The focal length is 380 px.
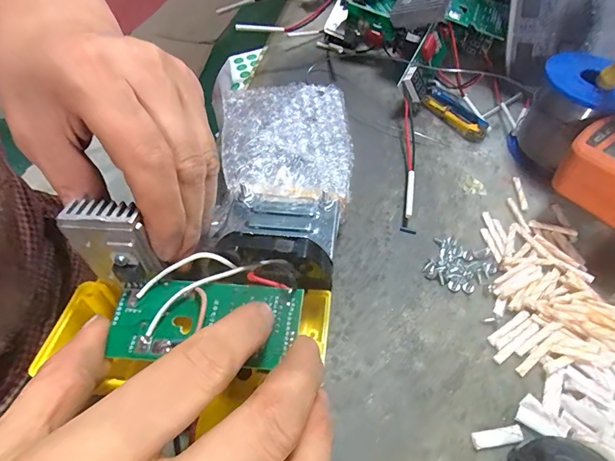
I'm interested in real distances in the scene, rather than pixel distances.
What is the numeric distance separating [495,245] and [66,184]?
0.748 feet

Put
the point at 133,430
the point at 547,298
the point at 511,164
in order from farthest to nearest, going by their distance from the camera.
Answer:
the point at 511,164, the point at 547,298, the point at 133,430

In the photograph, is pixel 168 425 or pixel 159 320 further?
pixel 159 320

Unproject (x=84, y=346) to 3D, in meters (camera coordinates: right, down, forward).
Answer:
(-0.082, 0.043, 0.150)

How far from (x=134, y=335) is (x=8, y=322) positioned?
0.431 feet

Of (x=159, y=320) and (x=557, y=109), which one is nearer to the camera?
(x=159, y=320)

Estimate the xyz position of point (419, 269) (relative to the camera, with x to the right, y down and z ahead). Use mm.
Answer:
(67, 23, 217)

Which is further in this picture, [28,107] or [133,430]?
[28,107]

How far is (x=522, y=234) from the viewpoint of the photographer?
230 mm

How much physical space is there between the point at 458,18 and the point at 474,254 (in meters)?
0.221

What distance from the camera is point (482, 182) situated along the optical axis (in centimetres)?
26.1

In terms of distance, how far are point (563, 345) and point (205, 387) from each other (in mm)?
176

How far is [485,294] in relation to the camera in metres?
0.206

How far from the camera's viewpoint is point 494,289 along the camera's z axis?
205 millimetres

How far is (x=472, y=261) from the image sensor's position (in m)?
0.217

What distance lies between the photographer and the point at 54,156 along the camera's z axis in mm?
173

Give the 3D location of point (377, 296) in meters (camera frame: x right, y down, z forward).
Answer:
(0.040, 0.037, 0.206)

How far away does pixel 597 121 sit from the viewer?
21.3 cm

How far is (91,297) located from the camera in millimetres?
188

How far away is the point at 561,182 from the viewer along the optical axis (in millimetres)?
213

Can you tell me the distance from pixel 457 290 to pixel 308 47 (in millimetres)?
275

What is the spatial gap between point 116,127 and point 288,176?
0.319 ft

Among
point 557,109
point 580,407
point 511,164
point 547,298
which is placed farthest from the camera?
point 511,164
